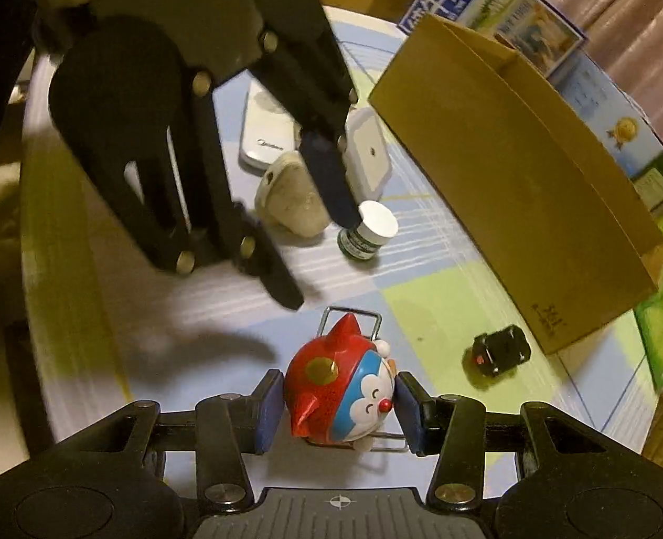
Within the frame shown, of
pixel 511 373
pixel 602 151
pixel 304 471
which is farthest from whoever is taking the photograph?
pixel 602 151

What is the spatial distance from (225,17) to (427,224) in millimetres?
259

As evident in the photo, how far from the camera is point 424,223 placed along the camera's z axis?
1.105ft

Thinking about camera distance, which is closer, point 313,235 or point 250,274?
point 250,274

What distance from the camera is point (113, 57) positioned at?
91 millimetres

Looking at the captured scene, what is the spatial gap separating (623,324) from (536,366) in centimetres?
27.8

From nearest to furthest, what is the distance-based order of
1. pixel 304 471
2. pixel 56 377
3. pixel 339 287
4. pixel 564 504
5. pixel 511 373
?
pixel 564 504
pixel 56 377
pixel 304 471
pixel 339 287
pixel 511 373

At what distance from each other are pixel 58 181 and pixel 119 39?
0.150 meters

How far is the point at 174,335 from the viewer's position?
18.7 cm

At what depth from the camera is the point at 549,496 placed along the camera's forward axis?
47 mm

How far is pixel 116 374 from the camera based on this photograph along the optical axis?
0.531ft

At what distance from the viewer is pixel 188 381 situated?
0.178m

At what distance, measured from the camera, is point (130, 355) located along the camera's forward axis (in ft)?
0.559

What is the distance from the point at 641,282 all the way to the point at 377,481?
246 millimetres

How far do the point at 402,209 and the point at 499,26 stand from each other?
0.459 m

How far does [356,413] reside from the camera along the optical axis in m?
0.128

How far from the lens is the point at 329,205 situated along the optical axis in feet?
0.636

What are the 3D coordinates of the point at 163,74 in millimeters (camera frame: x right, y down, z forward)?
(-53, -61, 104)

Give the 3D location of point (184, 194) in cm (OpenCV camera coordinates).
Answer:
(-5.1, -2.6, 13.0)

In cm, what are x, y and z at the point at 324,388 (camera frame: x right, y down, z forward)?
(-0.2, 4.0, 13.0)

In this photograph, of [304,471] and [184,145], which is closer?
[184,145]

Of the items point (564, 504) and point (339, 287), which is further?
point (339, 287)

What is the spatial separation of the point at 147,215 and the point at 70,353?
10.0 cm
